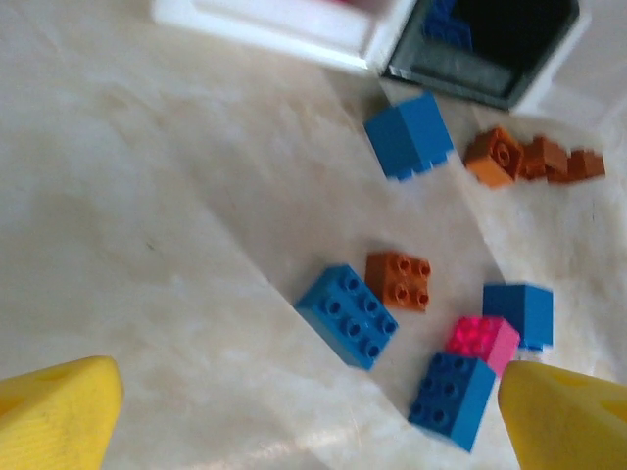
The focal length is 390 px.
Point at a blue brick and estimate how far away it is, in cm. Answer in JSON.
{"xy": [347, 315], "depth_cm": 19.5}
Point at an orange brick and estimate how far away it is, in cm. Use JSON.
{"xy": [399, 280], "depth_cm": 21.5}
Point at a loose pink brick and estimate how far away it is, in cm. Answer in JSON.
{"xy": [482, 338], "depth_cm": 23.6}
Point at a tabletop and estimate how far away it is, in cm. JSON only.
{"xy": [147, 196], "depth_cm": 17.6}
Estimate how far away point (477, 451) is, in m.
0.252
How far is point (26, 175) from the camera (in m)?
0.154
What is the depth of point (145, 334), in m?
0.167
